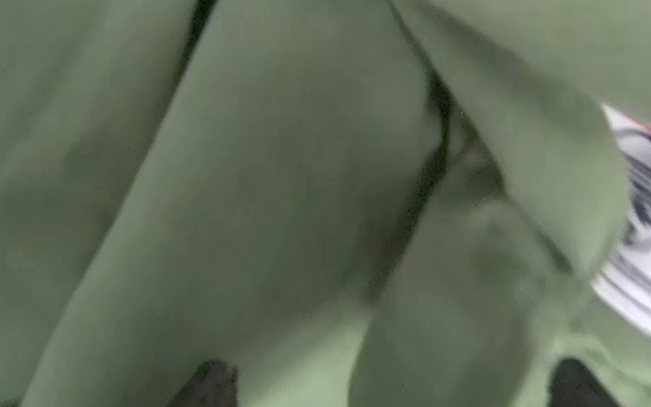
Input: What's the camera's distance to point (6, 187) in cm?
Output: 9.8 cm
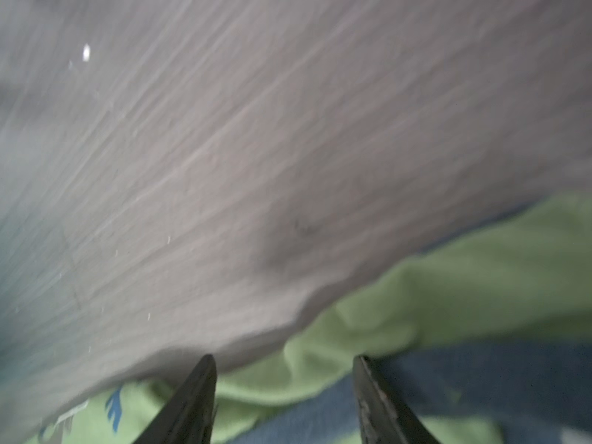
Input: What's the camera's distance to point (356, 81) in cm?
Output: 9.3 cm
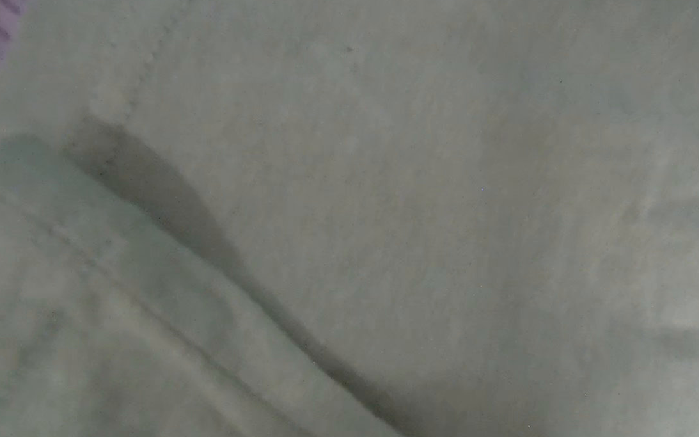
Input: What's the camera's distance to point (360, 327) in cm?
Output: 9.0 cm
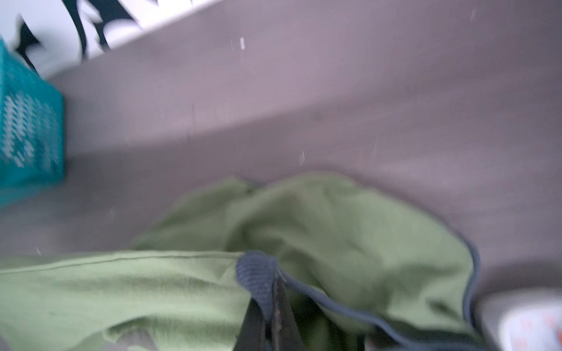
Input: What's the camera's distance to point (443, 198) in cm?
Output: 22.2 cm
